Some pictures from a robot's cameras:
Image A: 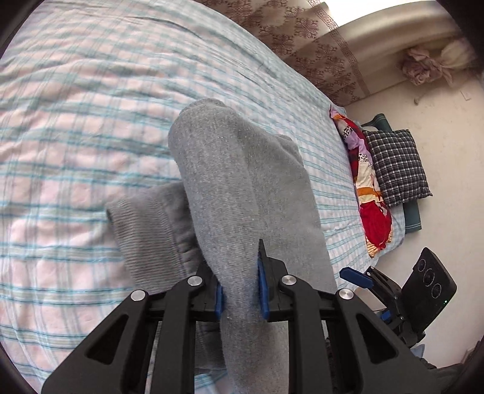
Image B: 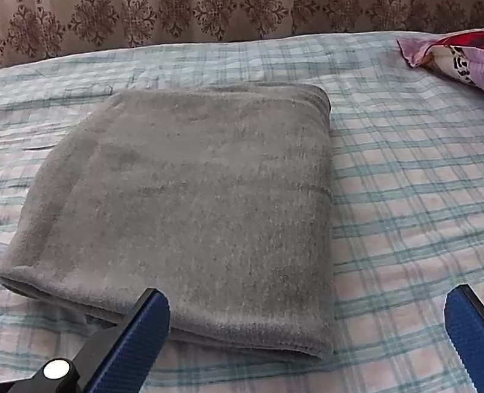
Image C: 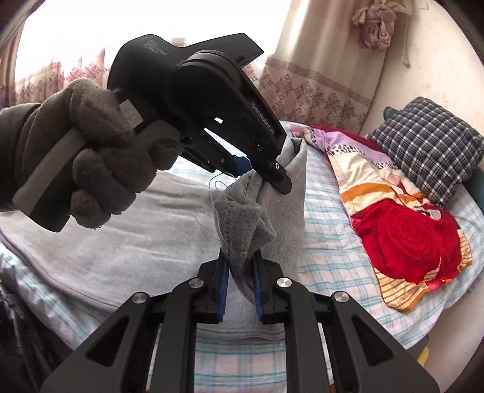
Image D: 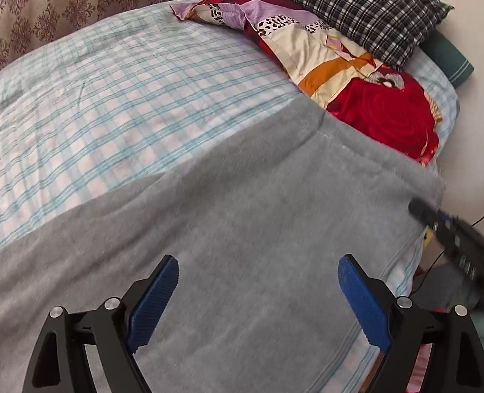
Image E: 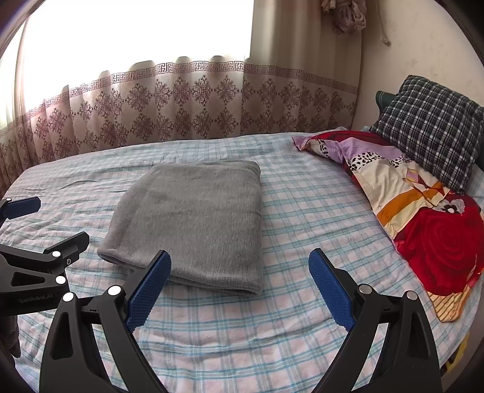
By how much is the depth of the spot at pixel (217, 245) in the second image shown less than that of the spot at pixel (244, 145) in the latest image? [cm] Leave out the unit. 31.8
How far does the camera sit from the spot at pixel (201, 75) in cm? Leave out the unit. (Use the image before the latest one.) 30.3
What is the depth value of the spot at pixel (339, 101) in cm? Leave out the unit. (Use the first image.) 112.5
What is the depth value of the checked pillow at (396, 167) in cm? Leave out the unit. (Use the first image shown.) 69.9
